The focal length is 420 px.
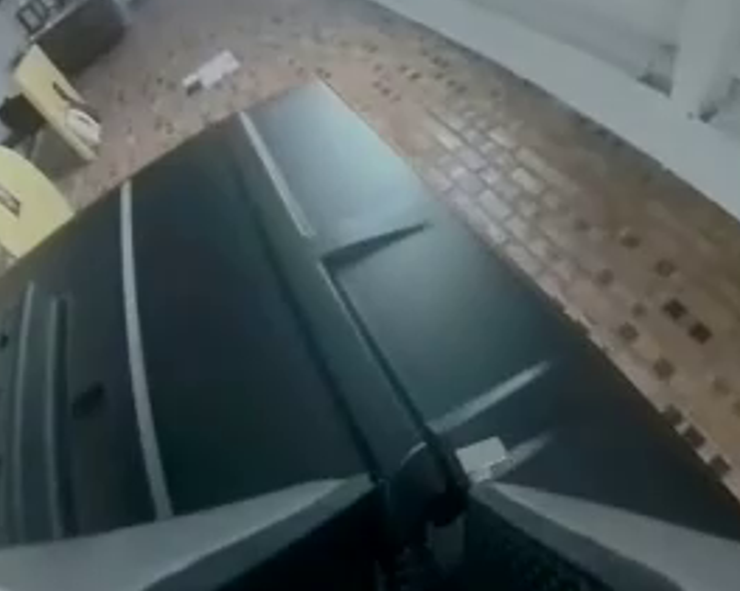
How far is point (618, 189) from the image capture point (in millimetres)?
932

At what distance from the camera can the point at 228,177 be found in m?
0.359

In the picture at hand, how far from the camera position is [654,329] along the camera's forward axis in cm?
75.4

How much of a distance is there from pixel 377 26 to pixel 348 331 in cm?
188.7

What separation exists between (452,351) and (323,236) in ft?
0.407

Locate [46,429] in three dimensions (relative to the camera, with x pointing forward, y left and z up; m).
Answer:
(0.159, 0.140, -0.058)

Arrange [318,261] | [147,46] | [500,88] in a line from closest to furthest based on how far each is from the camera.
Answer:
[318,261]
[500,88]
[147,46]

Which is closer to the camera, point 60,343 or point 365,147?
point 60,343

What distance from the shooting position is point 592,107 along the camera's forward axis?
1071 mm

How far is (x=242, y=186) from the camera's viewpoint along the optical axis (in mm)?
345

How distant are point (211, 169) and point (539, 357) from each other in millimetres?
323

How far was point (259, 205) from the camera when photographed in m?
0.323

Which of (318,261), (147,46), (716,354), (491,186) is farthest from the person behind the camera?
(147,46)

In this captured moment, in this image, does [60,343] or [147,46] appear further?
[147,46]

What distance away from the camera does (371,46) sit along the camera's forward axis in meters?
1.604

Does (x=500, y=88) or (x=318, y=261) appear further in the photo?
(x=500, y=88)

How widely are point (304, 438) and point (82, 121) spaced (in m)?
2.478

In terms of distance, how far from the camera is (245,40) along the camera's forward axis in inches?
81.28

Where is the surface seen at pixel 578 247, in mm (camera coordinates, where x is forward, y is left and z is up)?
(897, -479, 109)

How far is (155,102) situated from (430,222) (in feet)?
7.703

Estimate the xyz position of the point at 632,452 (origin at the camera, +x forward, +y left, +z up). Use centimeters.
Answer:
(16.1, -11.5, -7.2)

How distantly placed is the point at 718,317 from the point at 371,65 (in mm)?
1450

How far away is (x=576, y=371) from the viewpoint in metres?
0.190
